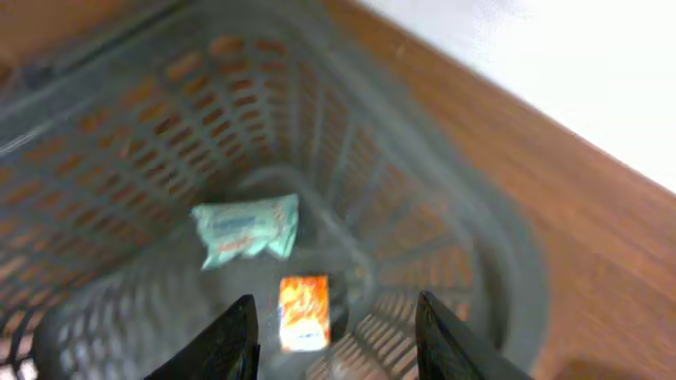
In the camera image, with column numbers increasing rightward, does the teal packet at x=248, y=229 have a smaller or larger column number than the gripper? smaller
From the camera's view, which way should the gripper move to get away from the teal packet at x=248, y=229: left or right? right
